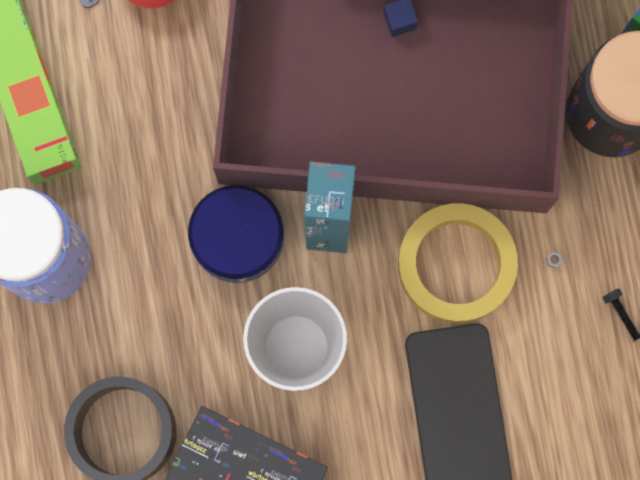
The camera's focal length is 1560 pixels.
dist the surface at x=463, y=137 to the box at pixel x=328, y=206, in m? Answer: About 0.24 meters.
From where this photo was taken, how far away is the can at pixel x=236, y=233, in m? Answer: About 1.38 meters.
Camera distance of the cube at pixel x=400, y=17, in m? Answer: About 1.42 meters.
Determine whether the surface at x=463, y=137 or the box at pixel x=328, y=206 is closer to the camera. Answer: The box at pixel x=328, y=206.
What's the camera depth reading for the surface at x=509, y=356, in m? Answer: About 1.40 meters.
Depth reading at the surface at x=36, y=247, in m? Answer: About 1.27 meters.
